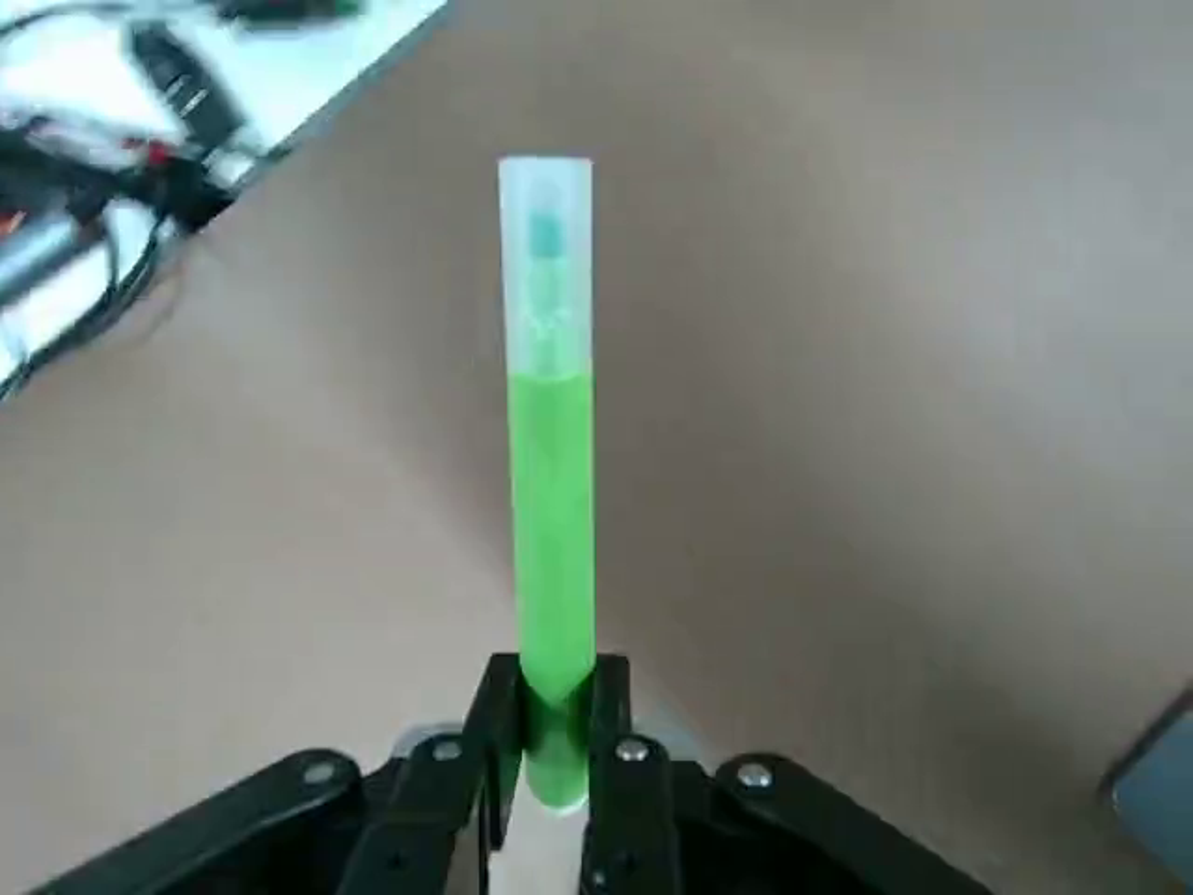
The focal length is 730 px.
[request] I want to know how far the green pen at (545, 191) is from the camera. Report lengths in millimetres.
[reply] Roughly 111 millimetres from the viewpoint.
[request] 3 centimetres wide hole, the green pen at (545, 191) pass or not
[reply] yes
